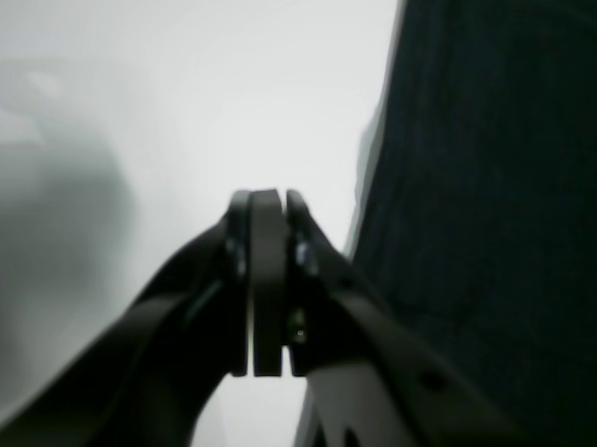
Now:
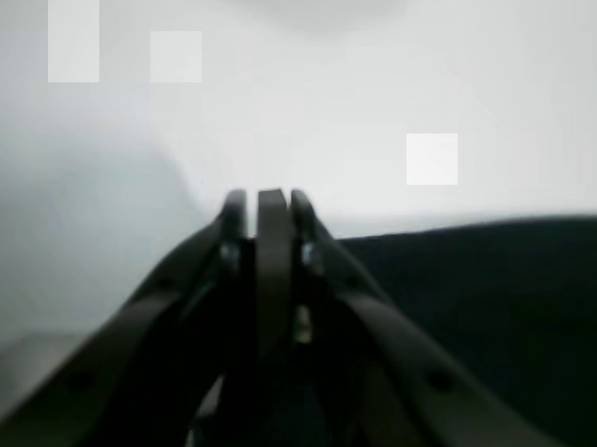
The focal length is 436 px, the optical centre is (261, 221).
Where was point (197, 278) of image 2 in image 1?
on the gripper
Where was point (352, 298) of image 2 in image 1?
on the gripper
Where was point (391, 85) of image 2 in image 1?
out of view
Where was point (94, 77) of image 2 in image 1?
out of view
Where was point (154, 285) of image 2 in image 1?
on the gripper
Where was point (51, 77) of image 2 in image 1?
out of view
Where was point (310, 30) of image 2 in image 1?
out of view
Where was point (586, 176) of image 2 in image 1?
out of view
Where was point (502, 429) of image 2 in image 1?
on the gripper
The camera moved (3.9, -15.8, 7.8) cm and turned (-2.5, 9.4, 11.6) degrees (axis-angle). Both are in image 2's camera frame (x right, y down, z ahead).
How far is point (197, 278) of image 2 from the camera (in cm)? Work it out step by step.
Match in image 1: it moves with the camera, so can't triangulate
Estimated depth ≈ 8.6 cm
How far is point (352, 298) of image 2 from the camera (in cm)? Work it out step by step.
Match in image 1: it moves with the camera, so can't triangulate
Estimated depth ≈ 7.9 cm
